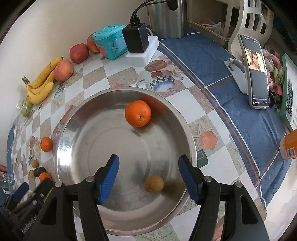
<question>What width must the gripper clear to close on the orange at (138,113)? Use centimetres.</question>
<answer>Just about 4 centimetres.</answer>
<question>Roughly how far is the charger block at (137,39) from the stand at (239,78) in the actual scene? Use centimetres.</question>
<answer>Best guess: 25 centimetres.</answer>
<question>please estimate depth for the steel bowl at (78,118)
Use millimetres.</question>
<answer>185 millimetres, roughly.</answer>
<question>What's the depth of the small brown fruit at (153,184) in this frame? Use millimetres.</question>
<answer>Maybe 134 millimetres.</answer>
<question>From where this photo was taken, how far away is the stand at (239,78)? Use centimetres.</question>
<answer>About 19 centimetres.</answer>
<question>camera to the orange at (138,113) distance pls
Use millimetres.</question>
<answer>Roughly 162 millimetres.</answer>
